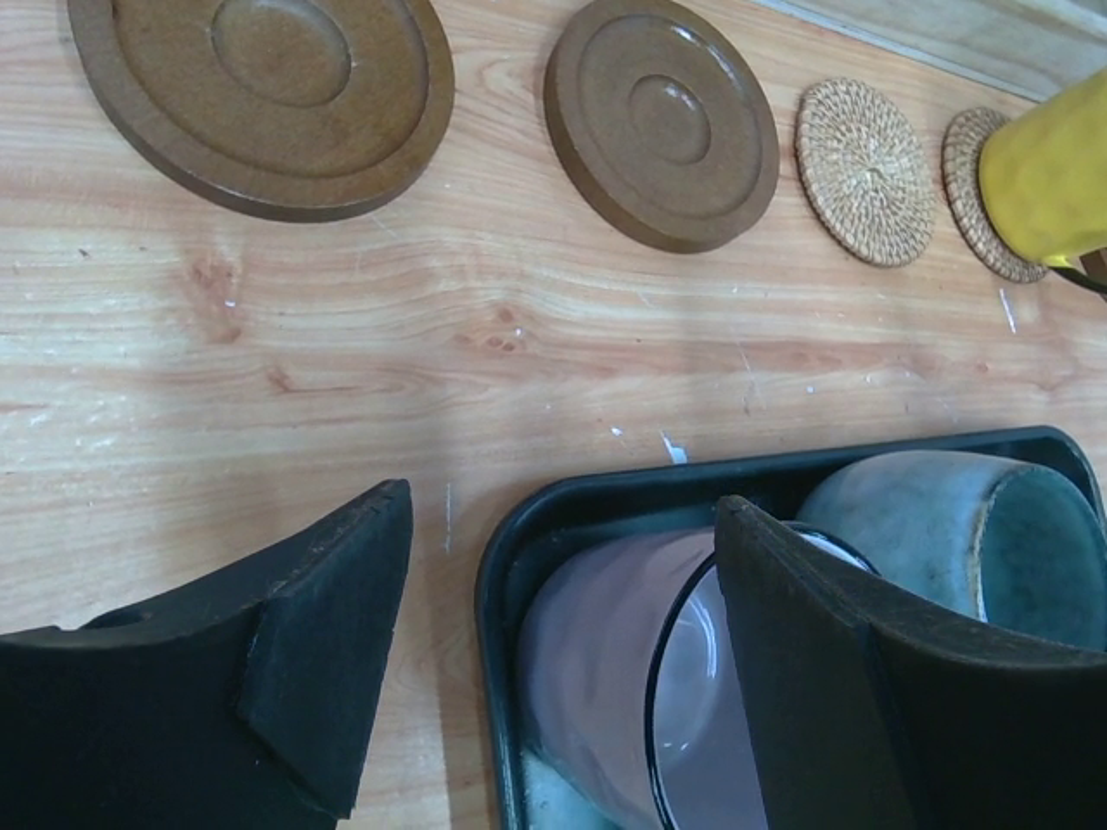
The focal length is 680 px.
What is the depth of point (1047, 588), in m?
0.246
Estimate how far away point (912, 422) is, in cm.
32.7
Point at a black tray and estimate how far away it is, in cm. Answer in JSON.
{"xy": [575, 514], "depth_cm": 22.8}
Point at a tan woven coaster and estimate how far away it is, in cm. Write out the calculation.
Pixel: (862, 163)
Opposite edges: (833, 80), (895, 265)
Size in pixels = √((895 - 833)² + (265 - 80)²) = 195 px
Physical size ≈ 9.7 cm
Depth = focal length · physical size / size in pixels = 680 · 9.7 / 195 = 33.8 cm
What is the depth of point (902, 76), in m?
0.369
